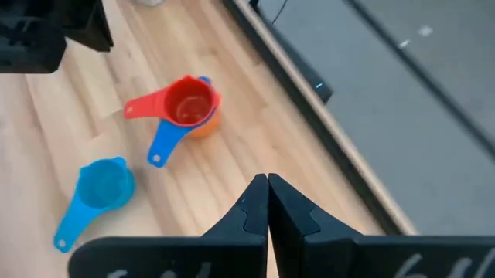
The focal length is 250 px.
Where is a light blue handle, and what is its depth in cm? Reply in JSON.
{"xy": [81, 213], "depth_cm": 33.3}
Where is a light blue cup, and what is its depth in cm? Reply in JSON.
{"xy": [105, 185], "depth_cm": 37.7}
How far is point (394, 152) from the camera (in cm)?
127.3
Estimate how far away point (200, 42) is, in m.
0.466
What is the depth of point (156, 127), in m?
0.414
